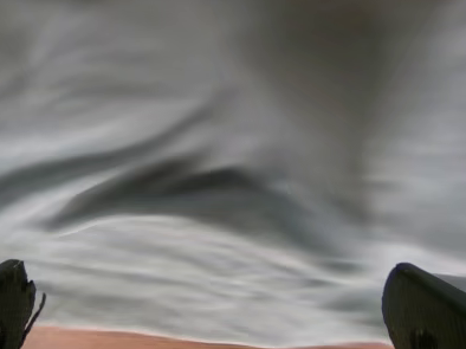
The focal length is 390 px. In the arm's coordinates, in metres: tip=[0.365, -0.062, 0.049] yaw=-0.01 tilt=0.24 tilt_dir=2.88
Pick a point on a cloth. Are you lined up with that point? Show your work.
Cloth: at (208, 131)
Going straight down, the gripper lands at: (244, 176)
Gap right in the image ≈ -0.014 m
Gap up in the image ≈ 0.018 m
Image right, in the arm's axes = (cos(yaw), sin(yaw)) = (cos(-0.01), sin(-0.01)) = (1.000, -0.010)
Image up, in the arm's axes = (-sin(yaw), cos(yaw)) = (0.010, 1.000)
Move = gap right * image right + gap up * image up = -0.014 * (1.000, -0.010) + 0.018 * (0.010, 1.000) = (-0.014, 0.018) m
New position = tip + move = (0.365, -0.062) + (-0.014, 0.018) = (0.351, -0.044) m
Distance to move = sqrt((-0.014)^2 + 0.018^2) = 0.023 m
Lined up (within 0.02 m)? 0.023 >= 0.02, so no
